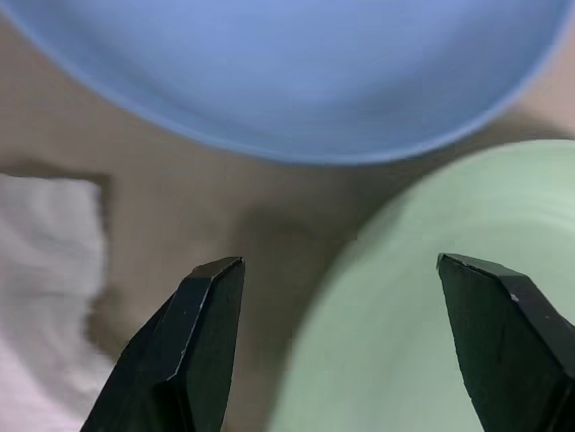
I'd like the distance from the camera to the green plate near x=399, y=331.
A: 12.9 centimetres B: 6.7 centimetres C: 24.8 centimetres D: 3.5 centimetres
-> A: 12.9 centimetres
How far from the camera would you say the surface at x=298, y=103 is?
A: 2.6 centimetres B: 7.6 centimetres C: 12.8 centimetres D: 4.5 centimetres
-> C: 12.8 centimetres
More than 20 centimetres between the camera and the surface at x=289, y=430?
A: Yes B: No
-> B: No
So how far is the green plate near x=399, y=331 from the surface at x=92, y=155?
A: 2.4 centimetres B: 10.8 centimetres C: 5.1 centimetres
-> B: 10.8 centimetres
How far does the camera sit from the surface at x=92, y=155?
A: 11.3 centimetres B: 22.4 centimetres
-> A: 11.3 centimetres
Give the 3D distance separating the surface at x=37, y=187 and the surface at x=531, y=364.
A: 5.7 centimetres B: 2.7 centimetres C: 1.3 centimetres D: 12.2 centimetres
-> D: 12.2 centimetres
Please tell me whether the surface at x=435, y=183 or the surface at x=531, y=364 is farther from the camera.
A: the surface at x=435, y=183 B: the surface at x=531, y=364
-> A: the surface at x=435, y=183
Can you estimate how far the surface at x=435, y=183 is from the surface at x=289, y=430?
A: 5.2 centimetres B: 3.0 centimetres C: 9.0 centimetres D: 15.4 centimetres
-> C: 9.0 centimetres
